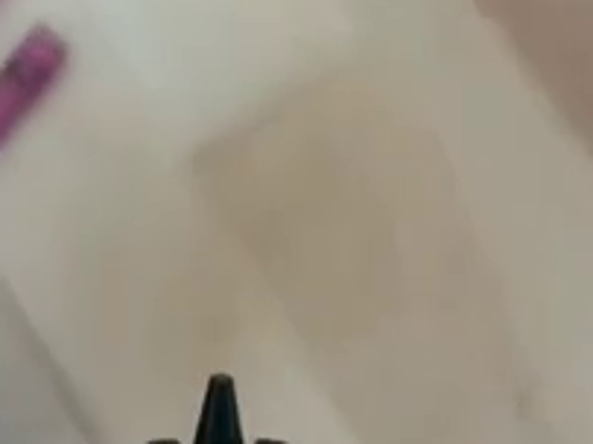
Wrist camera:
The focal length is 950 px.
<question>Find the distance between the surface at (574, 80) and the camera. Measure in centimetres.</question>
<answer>21.0 cm</answer>
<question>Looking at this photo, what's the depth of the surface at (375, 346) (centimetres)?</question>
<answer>20.6 cm</answer>
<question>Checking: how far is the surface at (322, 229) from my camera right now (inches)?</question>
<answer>8.0 in</answer>
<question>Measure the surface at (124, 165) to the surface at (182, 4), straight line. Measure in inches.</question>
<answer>1.4 in</answer>
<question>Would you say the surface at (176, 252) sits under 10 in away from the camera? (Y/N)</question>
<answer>Y</answer>
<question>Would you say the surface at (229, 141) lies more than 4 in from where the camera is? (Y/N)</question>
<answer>Y</answer>
